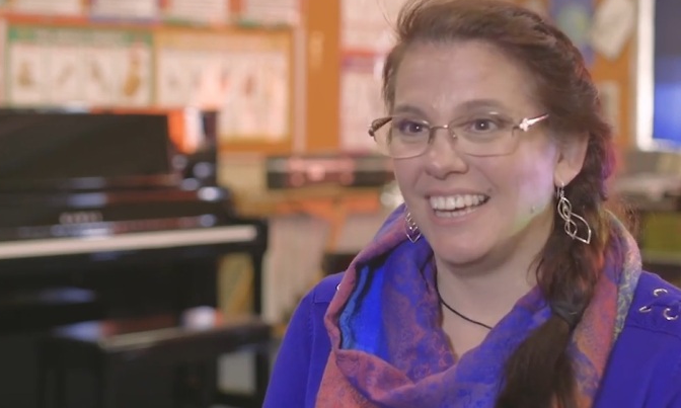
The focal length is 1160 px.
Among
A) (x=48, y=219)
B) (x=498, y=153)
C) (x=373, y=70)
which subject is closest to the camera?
(x=498, y=153)

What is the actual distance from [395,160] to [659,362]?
37cm

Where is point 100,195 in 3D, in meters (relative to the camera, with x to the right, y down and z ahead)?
(-0.83, -0.03, 4.04)

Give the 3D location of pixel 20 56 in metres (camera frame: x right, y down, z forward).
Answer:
(-1.42, -0.66, 5.17)

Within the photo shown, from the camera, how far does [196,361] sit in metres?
4.11

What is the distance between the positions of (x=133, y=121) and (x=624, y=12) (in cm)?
338

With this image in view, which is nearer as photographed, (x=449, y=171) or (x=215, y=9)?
(x=449, y=171)

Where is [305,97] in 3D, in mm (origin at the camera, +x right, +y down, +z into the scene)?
(-185, -564, 6152)

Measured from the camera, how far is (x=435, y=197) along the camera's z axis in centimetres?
132

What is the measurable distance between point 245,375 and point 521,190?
4160 mm

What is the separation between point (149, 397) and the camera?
4418 millimetres

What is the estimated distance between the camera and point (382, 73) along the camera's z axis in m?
1.46

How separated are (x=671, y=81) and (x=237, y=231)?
128 inches

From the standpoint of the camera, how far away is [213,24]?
5.79 m

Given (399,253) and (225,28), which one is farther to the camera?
(225,28)

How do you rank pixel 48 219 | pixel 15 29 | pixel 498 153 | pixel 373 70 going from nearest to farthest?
pixel 498 153, pixel 48 219, pixel 15 29, pixel 373 70

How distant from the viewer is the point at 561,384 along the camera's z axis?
1.24 m

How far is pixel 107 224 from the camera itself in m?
3.97

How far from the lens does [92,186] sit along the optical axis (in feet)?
13.5

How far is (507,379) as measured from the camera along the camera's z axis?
1.26 meters

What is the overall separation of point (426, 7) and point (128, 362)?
250cm

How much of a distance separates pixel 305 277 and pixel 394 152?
4.71 m

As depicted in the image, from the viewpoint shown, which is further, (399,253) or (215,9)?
(215,9)
